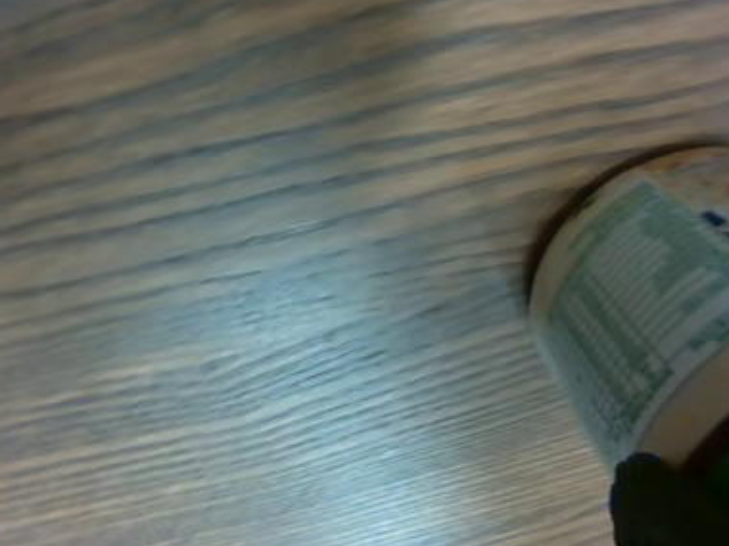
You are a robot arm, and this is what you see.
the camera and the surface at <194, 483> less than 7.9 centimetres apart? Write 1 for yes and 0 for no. 0
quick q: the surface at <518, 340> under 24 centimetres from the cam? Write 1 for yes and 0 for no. 1
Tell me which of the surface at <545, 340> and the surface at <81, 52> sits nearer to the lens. The surface at <81, 52>
